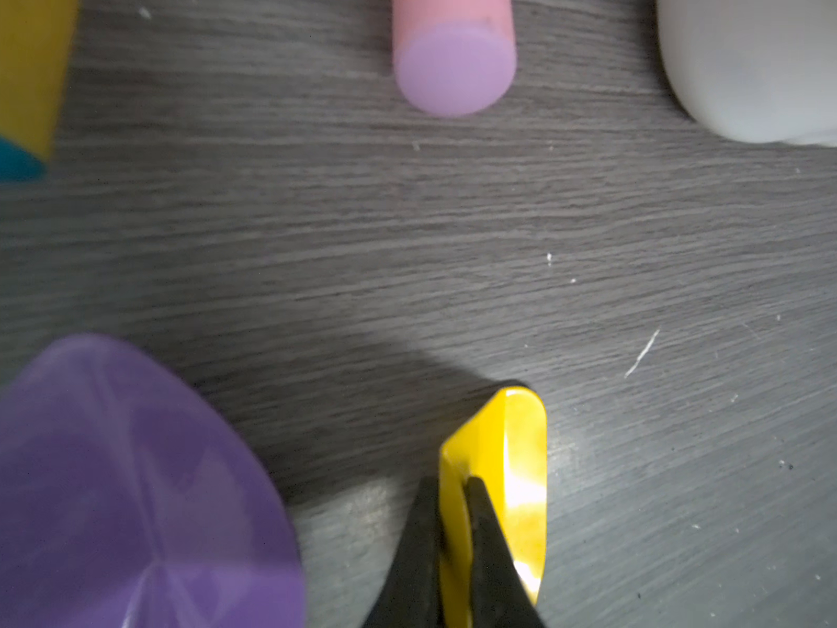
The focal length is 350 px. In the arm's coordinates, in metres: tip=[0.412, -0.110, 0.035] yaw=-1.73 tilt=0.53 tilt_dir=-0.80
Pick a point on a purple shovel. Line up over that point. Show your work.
Purple shovel: pixel (113, 517)
Where the gripper would land: (431, 474)
Error right in the image ≈ -0.074 m
Error up in the image ≈ 0.008 m, ignoring height (the point only appears below the landing spot because of the viewpoint)
Image right, in the arm's axes = (cos(yaw), sin(yaw)) = (cos(-1.73), sin(-1.73)) = (-0.159, -0.987)
Image up, in the arm's axes = (-sin(yaw), cos(yaw)) = (0.987, -0.159)
Move = error right * image right + error up * image up = -0.074 * (-0.159, -0.987) + 0.008 * (0.987, -0.159) = (0.020, 0.072) m
Target = tip + move = (0.412, -0.110) + (0.020, 0.072) = (0.432, -0.038) m
Distance to move = sqrt(0.020^2 + 0.072^2) = 0.075 m
Lined up before moving (within 0.02 m)? 0.075 >= 0.02, so no
